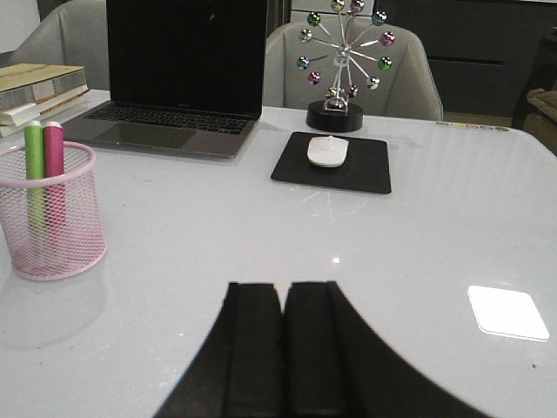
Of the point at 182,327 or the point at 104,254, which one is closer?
the point at 182,327

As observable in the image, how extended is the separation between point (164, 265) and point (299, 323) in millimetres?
332

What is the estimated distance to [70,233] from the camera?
0.373 metres

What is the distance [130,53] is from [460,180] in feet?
2.029

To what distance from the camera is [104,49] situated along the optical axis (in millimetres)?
1179

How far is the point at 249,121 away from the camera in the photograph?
0.771 metres

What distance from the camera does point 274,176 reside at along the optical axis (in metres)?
0.592

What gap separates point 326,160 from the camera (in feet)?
2.000

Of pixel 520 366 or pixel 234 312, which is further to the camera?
pixel 520 366

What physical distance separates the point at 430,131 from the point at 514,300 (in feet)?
1.549

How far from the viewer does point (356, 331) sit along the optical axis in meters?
0.091

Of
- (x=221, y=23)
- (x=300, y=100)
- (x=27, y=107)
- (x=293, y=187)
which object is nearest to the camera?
(x=293, y=187)

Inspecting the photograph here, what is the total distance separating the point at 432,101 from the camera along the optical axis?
0.899 meters

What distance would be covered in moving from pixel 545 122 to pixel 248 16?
1164 mm

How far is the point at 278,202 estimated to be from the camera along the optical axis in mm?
530

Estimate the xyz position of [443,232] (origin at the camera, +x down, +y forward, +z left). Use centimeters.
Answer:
(3.8, 48.7, -19.0)

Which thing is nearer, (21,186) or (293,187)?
(21,186)

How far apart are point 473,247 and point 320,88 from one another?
2.169ft

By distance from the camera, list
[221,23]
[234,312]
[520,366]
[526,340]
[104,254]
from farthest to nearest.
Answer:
[221,23]
[104,254]
[526,340]
[520,366]
[234,312]

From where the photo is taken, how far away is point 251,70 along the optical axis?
0.782 metres

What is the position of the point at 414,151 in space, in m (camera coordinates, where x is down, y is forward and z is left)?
(-0.078, 0.709, -0.229)

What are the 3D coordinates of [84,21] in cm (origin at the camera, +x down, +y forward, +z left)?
(-47.5, 115.8, 51.1)

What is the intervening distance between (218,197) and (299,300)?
434mm
